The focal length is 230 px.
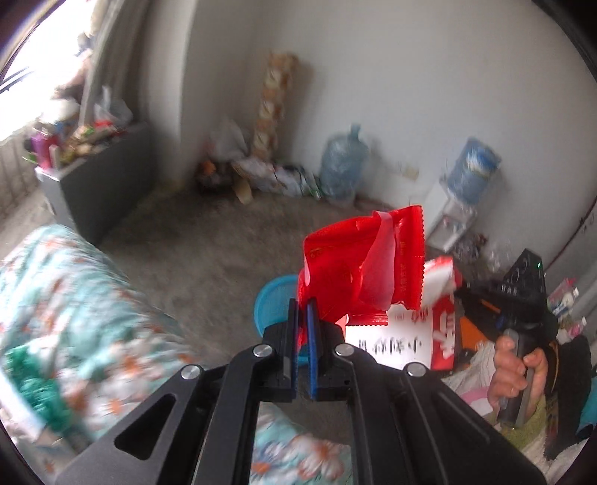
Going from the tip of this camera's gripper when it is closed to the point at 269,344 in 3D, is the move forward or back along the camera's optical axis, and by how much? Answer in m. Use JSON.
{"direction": "back", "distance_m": 0.050}

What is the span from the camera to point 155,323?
0.23 metres

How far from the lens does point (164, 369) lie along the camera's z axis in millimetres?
182

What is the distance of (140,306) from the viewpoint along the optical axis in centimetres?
24.1

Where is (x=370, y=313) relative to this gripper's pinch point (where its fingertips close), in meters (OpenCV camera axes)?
(0.042, 0.001, -0.005)

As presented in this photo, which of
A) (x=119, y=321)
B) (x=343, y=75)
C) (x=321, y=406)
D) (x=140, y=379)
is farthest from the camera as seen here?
(x=343, y=75)

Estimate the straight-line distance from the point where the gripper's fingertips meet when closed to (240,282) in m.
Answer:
0.76

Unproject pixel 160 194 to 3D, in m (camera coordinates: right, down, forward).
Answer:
(-0.775, -0.320, 1.089)

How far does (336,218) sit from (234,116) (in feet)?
3.18

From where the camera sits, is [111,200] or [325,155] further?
[325,155]

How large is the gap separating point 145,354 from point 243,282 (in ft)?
2.23

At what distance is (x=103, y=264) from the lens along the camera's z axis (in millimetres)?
268

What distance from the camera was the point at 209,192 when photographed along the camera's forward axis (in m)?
1.18

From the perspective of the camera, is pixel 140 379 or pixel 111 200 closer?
pixel 140 379

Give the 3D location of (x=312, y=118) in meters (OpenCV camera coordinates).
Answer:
(0.089, -0.853, 1.293)

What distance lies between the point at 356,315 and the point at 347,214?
49.83 inches

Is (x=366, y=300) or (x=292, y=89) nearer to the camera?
(x=366, y=300)

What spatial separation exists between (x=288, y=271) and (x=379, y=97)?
114.9 cm

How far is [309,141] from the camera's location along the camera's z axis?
1.40 meters

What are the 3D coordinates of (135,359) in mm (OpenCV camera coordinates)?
(-167, 111, 171)

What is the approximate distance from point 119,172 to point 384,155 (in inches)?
59.67

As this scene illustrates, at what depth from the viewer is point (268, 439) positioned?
170mm

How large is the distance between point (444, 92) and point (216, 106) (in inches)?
54.52

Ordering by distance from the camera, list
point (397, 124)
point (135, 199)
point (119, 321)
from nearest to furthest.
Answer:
point (119, 321), point (135, 199), point (397, 124)

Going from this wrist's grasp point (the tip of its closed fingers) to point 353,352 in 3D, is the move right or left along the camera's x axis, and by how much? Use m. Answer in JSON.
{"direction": "right", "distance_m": 0.020}

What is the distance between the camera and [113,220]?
83.5 centimetres

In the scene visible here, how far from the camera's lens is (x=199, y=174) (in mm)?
1121
